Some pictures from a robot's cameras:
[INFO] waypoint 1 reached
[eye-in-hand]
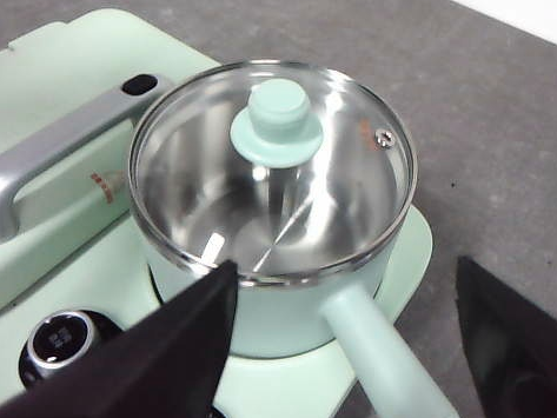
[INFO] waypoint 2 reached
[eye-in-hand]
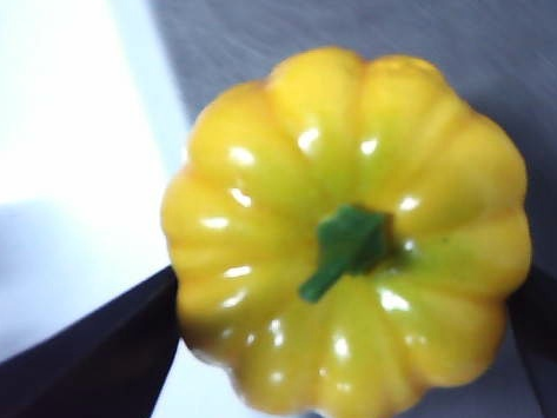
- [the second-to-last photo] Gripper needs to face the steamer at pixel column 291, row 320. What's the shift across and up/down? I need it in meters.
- 0.029 m left, then 0.111 m down
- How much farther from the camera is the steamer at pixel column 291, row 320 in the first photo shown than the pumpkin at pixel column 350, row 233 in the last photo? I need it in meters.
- 0.183 m
